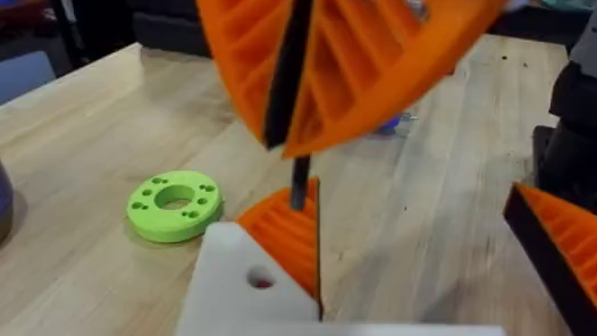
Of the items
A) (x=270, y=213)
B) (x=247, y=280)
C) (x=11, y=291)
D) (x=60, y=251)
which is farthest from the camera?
(x=60, y=251)

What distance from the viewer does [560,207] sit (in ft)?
0.477

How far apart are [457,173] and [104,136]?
43.6 cm

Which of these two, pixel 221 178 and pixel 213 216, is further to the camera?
pixel 221 178

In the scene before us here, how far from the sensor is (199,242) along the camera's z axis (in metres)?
0.386

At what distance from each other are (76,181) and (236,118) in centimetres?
21.0

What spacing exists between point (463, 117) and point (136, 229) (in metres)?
0.452

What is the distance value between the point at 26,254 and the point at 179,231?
0.445 feet

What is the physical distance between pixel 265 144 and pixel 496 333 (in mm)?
83

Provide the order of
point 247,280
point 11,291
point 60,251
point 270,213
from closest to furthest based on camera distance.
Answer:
point 247,280
point 270,213
point 11,291
point 60,251

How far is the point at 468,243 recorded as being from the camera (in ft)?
1.264

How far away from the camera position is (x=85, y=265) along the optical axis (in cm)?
36.5

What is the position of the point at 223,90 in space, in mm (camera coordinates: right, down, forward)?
(-115, -119, 641)

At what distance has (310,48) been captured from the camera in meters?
0.115

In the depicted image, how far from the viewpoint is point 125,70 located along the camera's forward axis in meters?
0.695

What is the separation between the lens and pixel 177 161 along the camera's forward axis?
19.31 inches

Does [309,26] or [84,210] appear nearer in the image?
[309,26]

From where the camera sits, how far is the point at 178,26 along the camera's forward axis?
2.367 ft

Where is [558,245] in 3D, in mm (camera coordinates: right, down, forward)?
(86, 26, 132)

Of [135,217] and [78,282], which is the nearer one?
[78,282]

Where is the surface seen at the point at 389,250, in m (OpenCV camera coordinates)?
(0.085, 0.076, 0.379)

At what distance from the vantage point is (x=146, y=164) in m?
0.486

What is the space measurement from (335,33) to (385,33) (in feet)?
0.044
